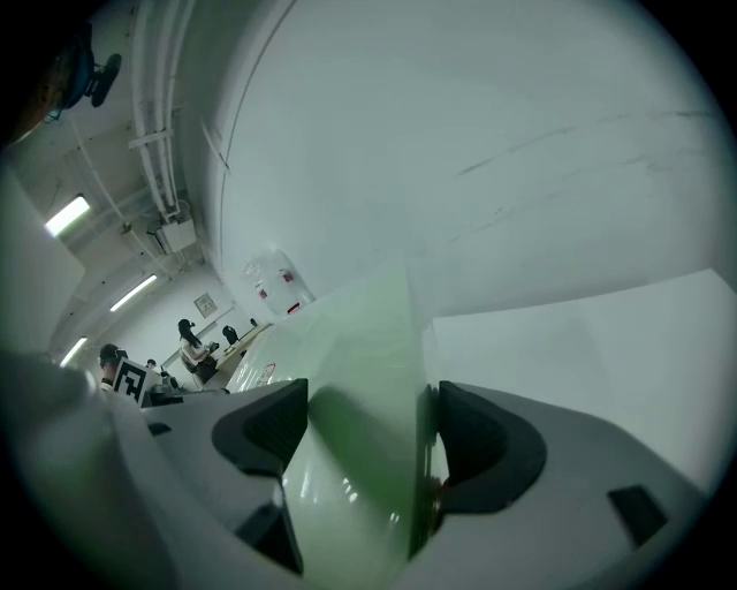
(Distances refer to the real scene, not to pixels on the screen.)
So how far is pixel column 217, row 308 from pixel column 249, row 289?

2.81 m.

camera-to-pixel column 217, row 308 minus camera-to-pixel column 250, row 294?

1.42 m.

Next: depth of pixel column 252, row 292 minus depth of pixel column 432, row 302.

1.55 m.

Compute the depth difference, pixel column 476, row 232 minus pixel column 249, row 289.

-1.87 m.

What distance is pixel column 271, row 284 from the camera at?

1.09 m.

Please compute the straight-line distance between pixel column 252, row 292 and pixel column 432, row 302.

2.49 m.

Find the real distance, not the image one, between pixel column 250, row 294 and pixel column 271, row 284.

1.79 m.

